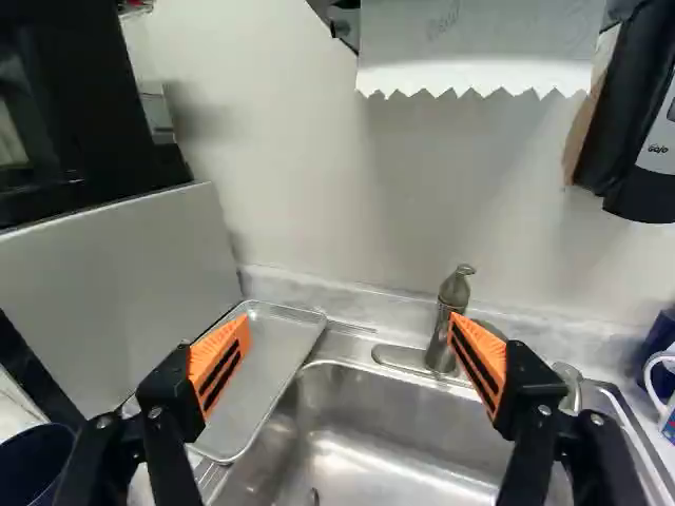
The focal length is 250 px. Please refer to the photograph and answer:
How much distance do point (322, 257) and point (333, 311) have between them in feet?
0.443

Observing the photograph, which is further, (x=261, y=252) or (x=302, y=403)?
(x=261, y=252)

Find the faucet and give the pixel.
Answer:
(444,316)

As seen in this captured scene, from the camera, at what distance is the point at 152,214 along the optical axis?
39.7 centimetres

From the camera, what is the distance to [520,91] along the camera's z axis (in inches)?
8.37

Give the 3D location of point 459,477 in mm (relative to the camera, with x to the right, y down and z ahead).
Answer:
(214, 407, 472)

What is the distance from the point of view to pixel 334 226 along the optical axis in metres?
0.542

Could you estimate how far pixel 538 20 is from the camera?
19.1cm

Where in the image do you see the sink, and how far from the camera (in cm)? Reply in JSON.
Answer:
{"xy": [358, 427], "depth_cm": 52.8}

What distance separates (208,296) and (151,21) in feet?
1.775

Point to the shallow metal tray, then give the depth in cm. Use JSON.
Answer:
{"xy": [269, 357], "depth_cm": 51.7}

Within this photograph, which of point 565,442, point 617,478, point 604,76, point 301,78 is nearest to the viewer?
point 617,478

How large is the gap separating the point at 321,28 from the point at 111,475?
0.544 m

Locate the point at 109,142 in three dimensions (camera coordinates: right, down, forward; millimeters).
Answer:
(-339, -173, 349)

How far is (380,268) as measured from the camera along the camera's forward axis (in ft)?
1.821

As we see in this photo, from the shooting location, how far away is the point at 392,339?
55.4 cm

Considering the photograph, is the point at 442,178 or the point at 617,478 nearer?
the point at 617,478

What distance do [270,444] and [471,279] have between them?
46.9cm

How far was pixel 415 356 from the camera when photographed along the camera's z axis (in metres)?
0.501

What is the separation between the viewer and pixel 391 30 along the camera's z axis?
0.731ft
